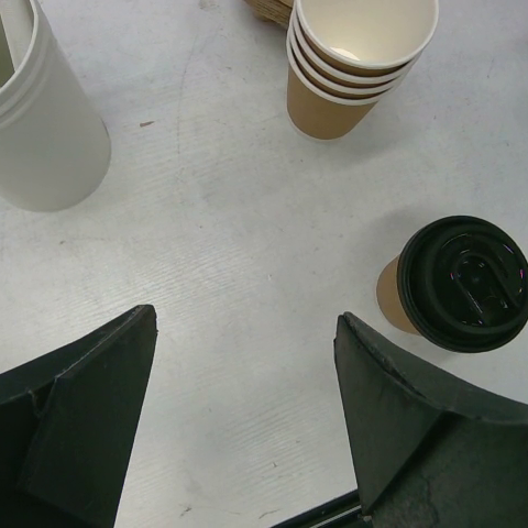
Operator: Taking x as the pixel column, increasing rightward, which object would argmin over x return: the kraft cup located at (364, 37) or the black lid?
Robot: the kraft cup
Operator: To switch this shot from landscape to portrait, suppose you rotate it a quarter turn to the left, counterclockwise. Would the kraft cup then sit above or below the black lid?
Robot: below
Operator: Using the usual image convention with the origin at the top-left corner, which has a greater row index: the black lid or the kraft cup?
Robot: the black lid
